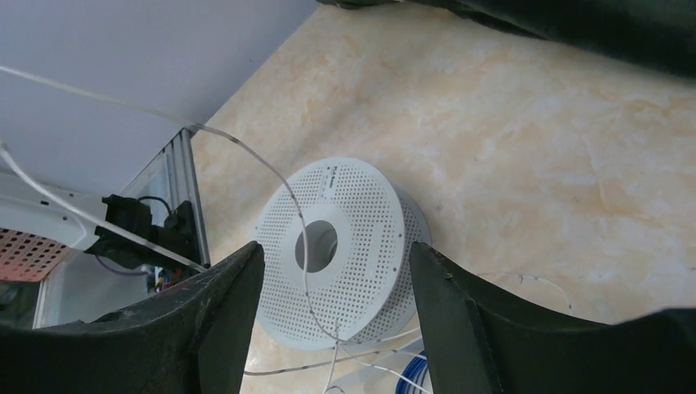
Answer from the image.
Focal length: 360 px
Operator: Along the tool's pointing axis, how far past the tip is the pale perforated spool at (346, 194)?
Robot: 15.7cm.
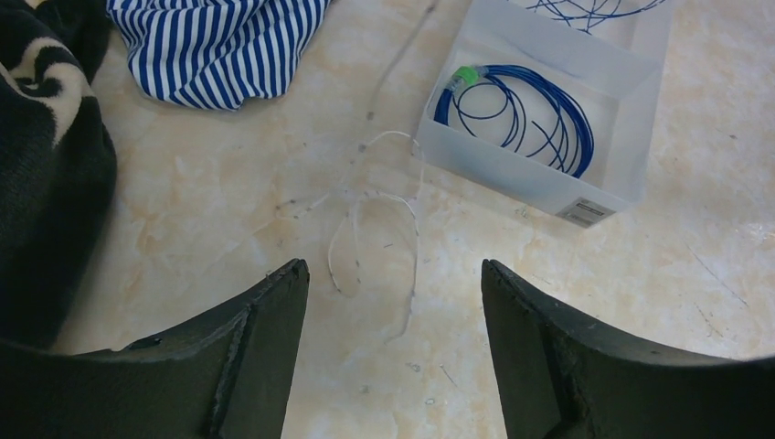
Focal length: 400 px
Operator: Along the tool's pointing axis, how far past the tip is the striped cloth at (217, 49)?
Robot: 22.9cm.
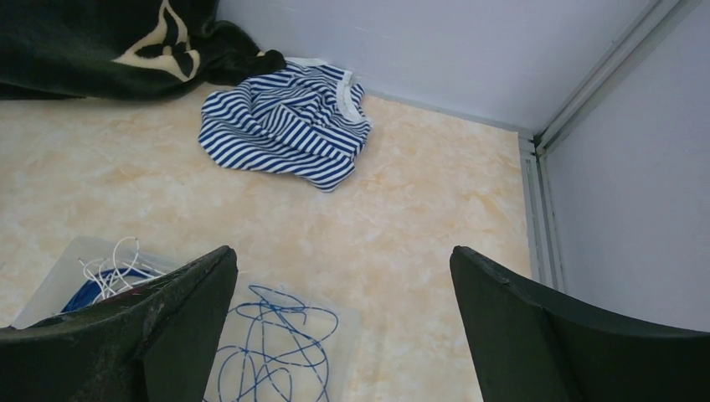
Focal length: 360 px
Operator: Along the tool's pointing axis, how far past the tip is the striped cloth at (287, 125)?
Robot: 30.3cm.
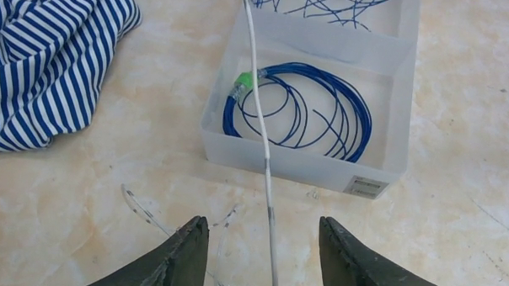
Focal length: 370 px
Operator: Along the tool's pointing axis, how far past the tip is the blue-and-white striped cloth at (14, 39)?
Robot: 24.0cm.
